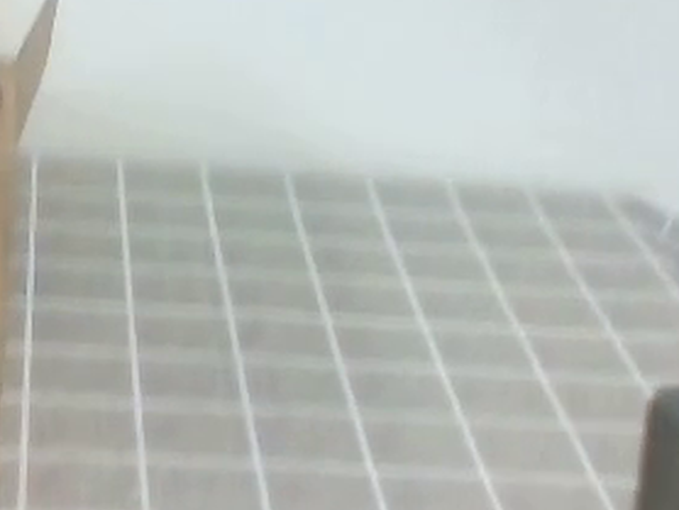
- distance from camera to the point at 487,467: 633 millimetres.
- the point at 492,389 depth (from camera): 689 millimetres.
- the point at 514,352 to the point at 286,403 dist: 130 millimetres.
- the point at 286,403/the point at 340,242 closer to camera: The point at 286,403.
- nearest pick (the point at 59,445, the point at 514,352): The point at 59,445.
